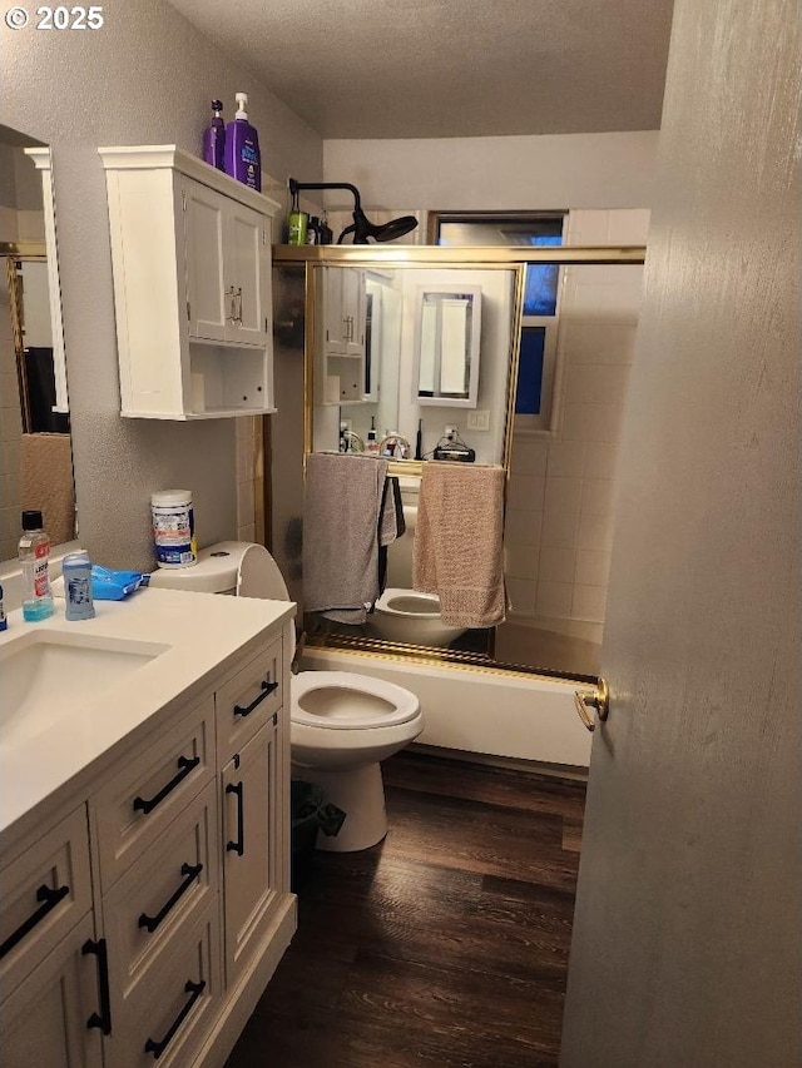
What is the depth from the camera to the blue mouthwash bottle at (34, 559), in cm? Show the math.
Edge pixels: (31, 510), (38, 622)
Actual size parallel to the image plane ≈ 22.7 cm
Apparent size = √((38 - 31)² + (622 - 510)²) = 112 px
Focal length ≈ 700 px
Depth = focal length × actual size / apparent size = 700 × 22.7 / 112 = 141.9 cm
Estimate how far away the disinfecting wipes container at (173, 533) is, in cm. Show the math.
Edge pixels: (170, 490), (177, 568)
Actual size parallel to the image plane ≈ 21.4 cm
Apparent size = √((177 - 170)² + (568 - 490)²) = 78 px
Depth = focal length × actual size / apparent size = 700 × 21.4 / 78 = 192.1 cm
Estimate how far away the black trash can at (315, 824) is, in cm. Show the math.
Edge pixels: (298, 779), (298, 891)
Actual size parallel to the image plane ≈ 31.7 cm
Apparent size = 891 - 779 = 112 px
Depth = focal length × actual size / apparent size = 700 × 31.7 / 112 = 198.1 cm
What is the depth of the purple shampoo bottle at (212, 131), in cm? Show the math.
Edge pixels: (216, 99), (214, 168)
Actual size parallel to the image plane ≈ 19.1 cm
Apparent size = √((216 - 214)² + (168 - 99)²) = 69 px
Depth = focal length × actual size / apparent size = 700 × 19.1 / 69 = 193.8 cm
